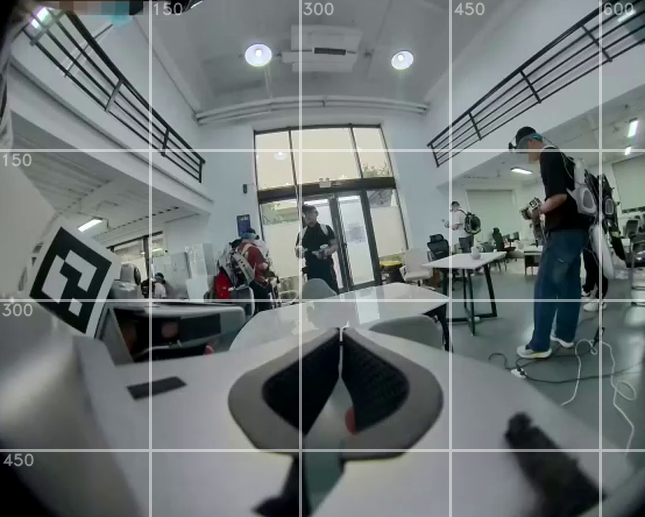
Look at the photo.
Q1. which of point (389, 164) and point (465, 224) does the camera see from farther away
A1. point (389, 164)

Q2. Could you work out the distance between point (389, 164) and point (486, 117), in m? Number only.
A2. 2.66

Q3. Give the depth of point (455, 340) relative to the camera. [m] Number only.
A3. 1.40

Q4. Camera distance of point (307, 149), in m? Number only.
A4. 4.03

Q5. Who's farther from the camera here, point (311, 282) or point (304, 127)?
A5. point (304, 127)

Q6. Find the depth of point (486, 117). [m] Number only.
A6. 1.99

